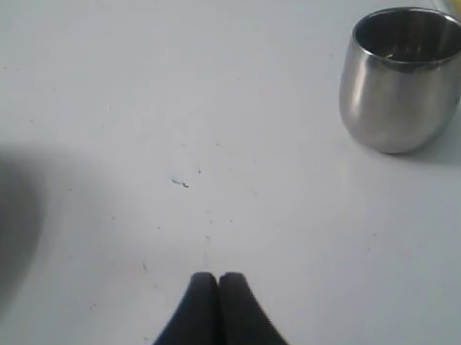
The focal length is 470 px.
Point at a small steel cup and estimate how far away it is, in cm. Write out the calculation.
Location: (407, 54)
Edges: (387, 152), (418, 8)
Size in the image = √((418 − 387)² + (152 − 8)²) = 147 px
Real size ≈ 9.5 cm
Depth = focal length × real size / size in the image = 470 × 9.5 / 147 = 30.4 cm
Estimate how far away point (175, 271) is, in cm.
27.4
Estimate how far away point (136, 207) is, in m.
0.313
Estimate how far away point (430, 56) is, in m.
0.317
